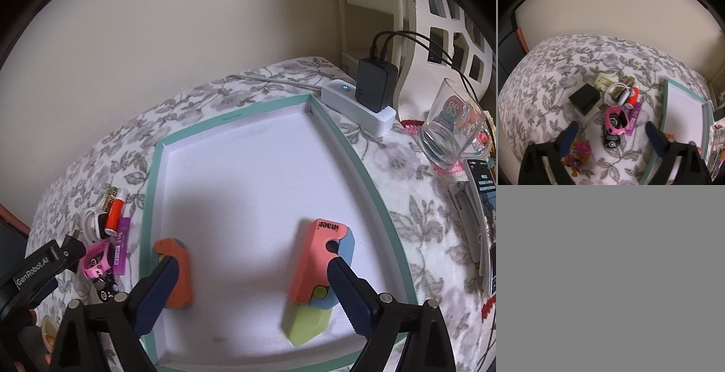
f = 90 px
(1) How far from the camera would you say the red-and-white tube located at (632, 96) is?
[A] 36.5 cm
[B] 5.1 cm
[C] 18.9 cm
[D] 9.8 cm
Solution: [C]
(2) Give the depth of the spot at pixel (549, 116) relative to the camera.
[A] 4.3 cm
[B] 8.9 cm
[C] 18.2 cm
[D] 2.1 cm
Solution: [C]
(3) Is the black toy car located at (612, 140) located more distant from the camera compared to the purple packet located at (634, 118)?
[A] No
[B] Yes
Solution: [A]
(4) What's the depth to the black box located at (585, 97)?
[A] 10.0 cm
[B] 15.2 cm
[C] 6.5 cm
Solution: [B]
